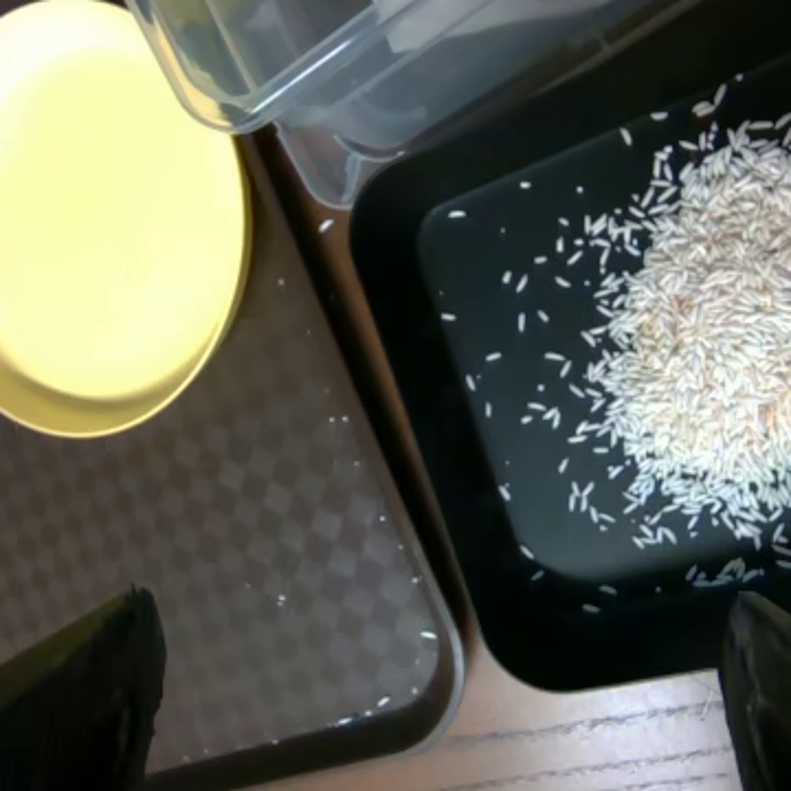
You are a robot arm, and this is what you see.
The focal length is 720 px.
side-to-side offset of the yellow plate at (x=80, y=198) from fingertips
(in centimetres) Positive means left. 16.2
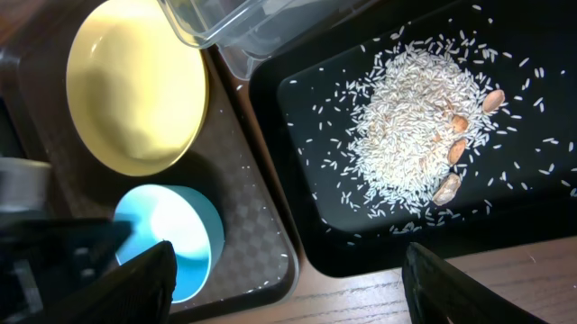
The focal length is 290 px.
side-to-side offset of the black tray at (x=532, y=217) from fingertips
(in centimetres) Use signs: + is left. -18.3
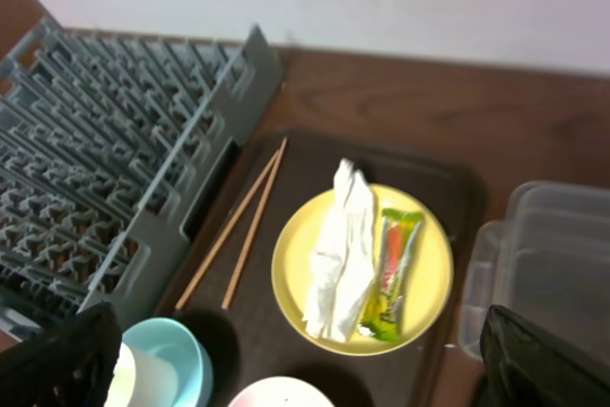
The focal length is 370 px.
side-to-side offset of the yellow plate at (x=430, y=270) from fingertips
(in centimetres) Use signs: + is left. -13.4
